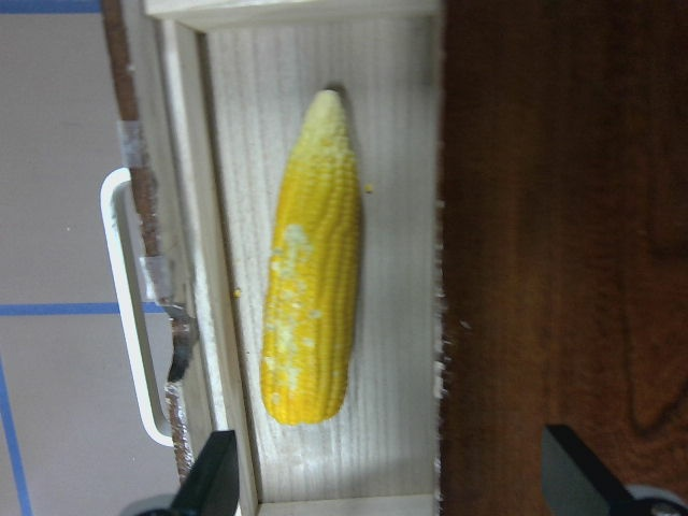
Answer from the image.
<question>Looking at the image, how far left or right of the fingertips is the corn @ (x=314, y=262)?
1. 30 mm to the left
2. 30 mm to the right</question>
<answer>1</answer>
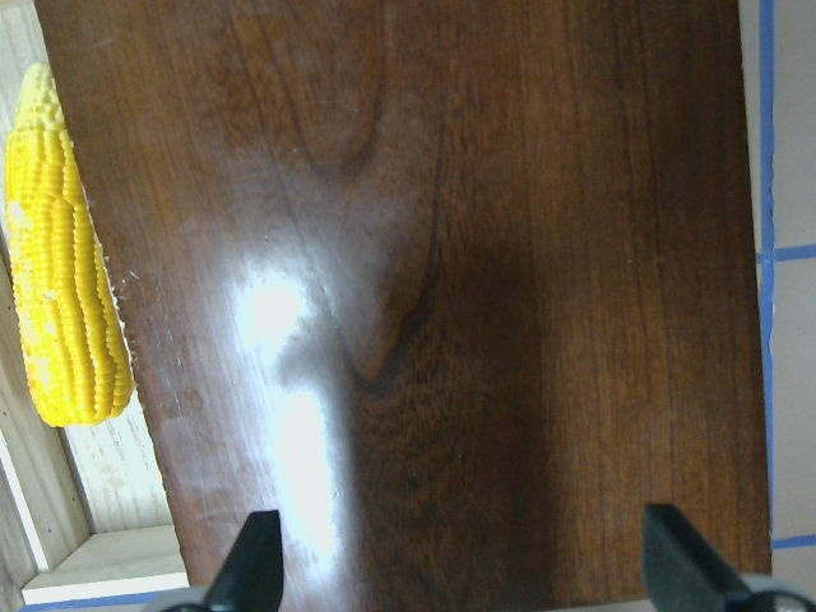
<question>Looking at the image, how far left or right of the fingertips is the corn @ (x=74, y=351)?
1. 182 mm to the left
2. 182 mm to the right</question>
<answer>1</answer>
